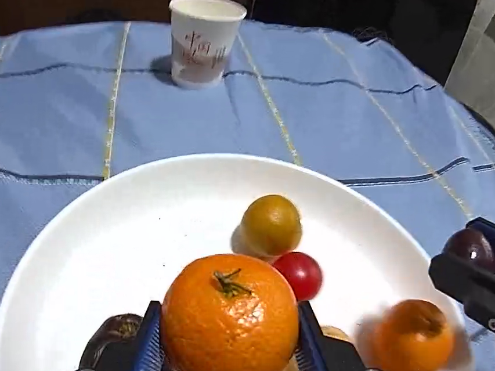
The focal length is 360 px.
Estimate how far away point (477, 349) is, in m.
0.206
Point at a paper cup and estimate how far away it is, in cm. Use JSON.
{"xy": [205, 22], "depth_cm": 28.0}
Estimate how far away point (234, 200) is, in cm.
22.7
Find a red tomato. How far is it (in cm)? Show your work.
Location: (299, 269)
Opposite edges: (287, 253), (316, 294)
Apparent size = √((316 - 287)² + (294 - 253)²) = 50 px
True size ≈ 2.8 cm
Distance from the camera = focal length × true size / apparent size = 360 × 2.8 / 50 = 20.2 cm
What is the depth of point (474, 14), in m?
1.132
